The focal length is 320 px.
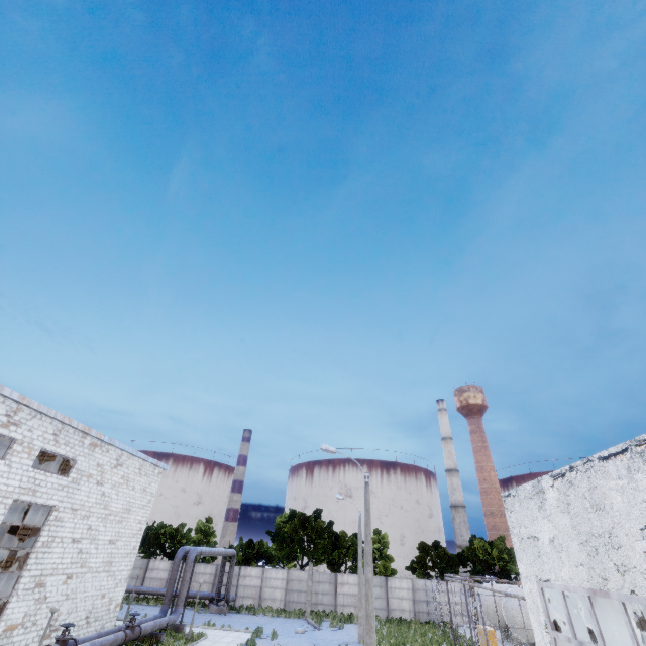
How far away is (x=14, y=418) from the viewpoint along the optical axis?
1656 centimetres

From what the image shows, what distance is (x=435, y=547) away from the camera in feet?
137

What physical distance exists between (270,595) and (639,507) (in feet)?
141

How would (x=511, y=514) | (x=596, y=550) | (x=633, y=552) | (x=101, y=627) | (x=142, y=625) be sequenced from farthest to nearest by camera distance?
(x=101, y=627) > (x=142, y=625) > (x=511, y=514) > (x=596, y=550) > (x=633, y=552)

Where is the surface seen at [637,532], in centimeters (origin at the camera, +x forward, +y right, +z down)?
(702, 683, 455)

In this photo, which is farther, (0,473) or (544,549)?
(0,473)

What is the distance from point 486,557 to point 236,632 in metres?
30.8

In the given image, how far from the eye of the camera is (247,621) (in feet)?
99.5

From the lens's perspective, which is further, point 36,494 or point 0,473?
point 36,494

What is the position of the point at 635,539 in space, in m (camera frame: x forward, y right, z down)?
(7.07, 6.84, 4.74)

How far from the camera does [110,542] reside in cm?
2317

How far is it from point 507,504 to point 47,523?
24.1 metres

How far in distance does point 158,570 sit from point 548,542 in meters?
46.3

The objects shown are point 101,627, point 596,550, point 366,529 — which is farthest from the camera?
point 101,627

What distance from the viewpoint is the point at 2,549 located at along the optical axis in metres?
16.2

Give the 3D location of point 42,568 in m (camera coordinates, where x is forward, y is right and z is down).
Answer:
(18.11, -15.70, 13.78)

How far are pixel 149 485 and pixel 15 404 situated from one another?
14.7 metres

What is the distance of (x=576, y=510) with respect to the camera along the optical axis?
8.91m

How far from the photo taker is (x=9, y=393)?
16.1m

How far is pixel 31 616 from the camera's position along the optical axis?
17.5 m

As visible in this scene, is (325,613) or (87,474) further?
(325,613)

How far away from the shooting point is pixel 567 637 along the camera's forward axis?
30.6ft

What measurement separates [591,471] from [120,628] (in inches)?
1045
